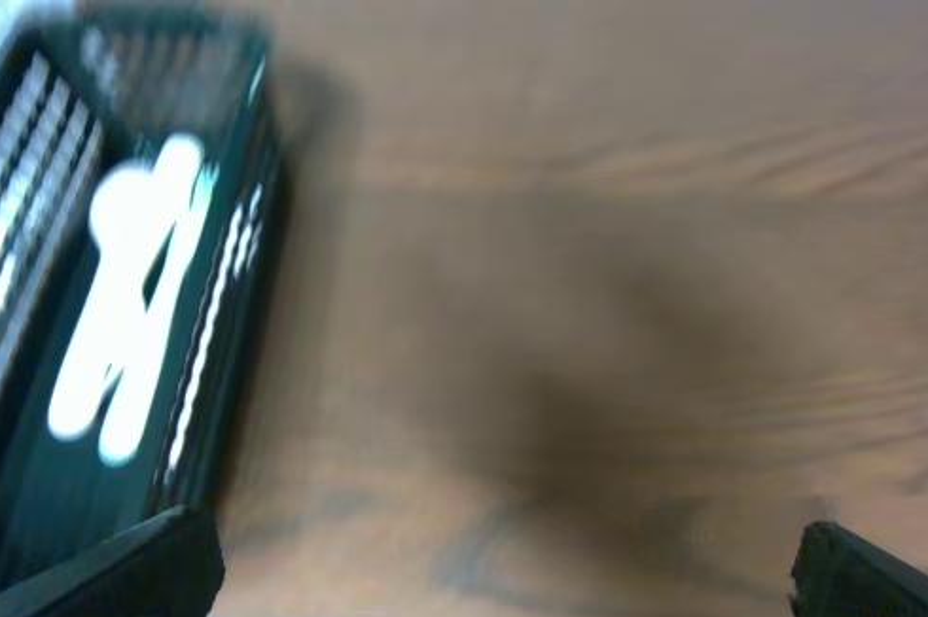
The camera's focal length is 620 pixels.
What left/right and up/down correction puts the black basket at [118, 78] dead ahead of the jaws in mm?
left by 210 millimetres, up by 62 millimetres
